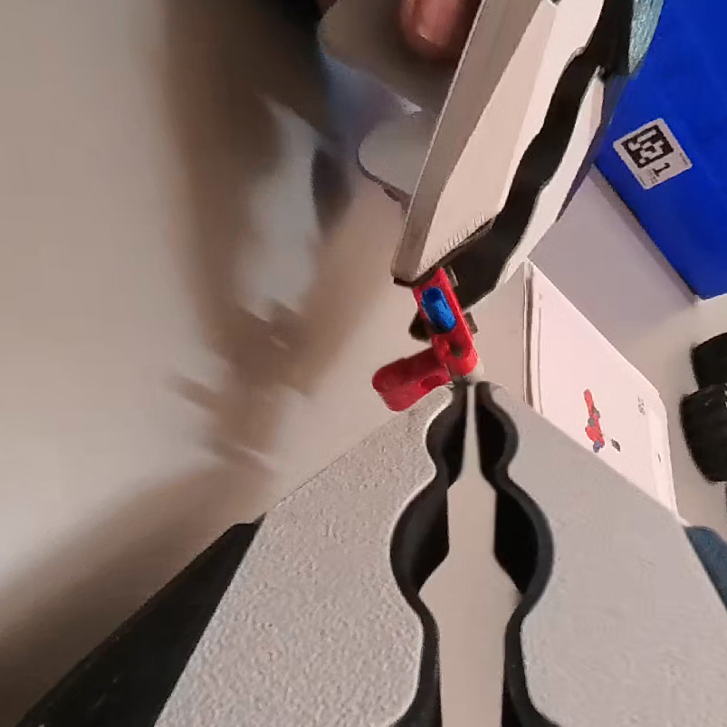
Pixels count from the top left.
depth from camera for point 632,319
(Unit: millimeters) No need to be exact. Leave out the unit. 385
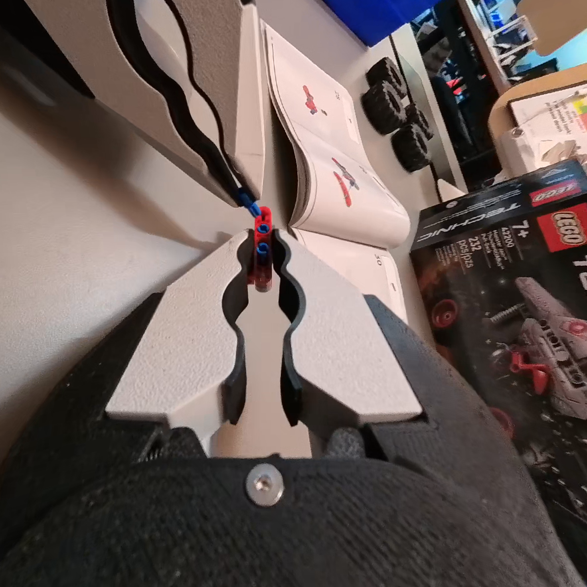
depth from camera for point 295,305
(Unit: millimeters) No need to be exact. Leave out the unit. 101
